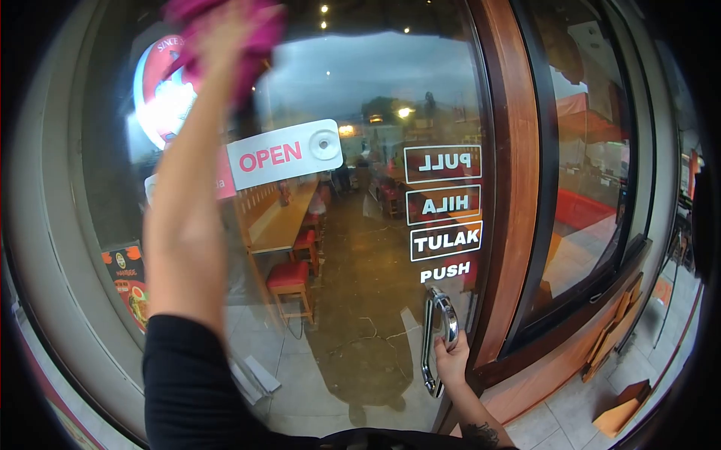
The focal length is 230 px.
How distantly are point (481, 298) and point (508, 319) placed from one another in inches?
3.85

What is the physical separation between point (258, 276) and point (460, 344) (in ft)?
5.080

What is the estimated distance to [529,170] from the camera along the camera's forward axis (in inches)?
11.48

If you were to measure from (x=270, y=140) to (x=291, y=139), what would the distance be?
0.030 m

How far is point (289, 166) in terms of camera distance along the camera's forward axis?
0.302m

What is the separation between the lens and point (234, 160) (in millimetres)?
287

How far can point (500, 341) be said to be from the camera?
1.409ft

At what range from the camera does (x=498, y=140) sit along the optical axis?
298mm

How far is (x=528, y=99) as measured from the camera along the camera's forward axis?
25.2 cm

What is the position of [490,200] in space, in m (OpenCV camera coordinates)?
(0.230, -0.045, 0.354)

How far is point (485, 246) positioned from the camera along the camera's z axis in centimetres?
38.9

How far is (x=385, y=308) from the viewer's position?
1961mm

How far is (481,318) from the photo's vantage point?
0.418 meters

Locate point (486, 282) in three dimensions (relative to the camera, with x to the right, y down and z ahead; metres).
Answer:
(0.254, 0.112, 0.398)

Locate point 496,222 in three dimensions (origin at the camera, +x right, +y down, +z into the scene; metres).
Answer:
(0.237, -0.006, 0.347)
